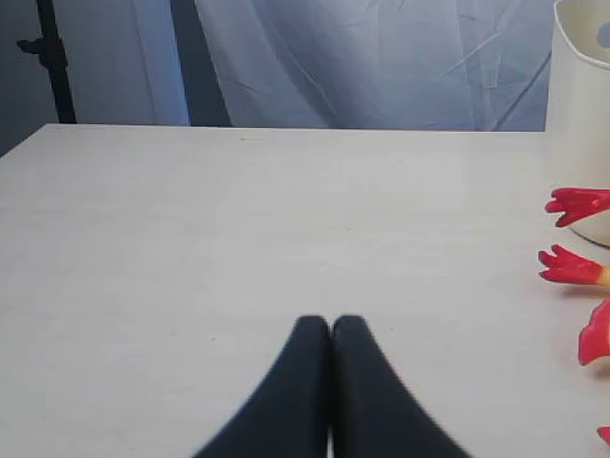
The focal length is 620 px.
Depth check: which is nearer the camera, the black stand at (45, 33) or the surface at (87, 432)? surface at (87, 432)
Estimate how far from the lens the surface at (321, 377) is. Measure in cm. 9.3
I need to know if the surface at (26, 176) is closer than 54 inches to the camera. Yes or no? Yes
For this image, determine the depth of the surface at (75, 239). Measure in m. 0.526
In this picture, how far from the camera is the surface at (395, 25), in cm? 79.1
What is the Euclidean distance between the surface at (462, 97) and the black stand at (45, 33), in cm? 54.4
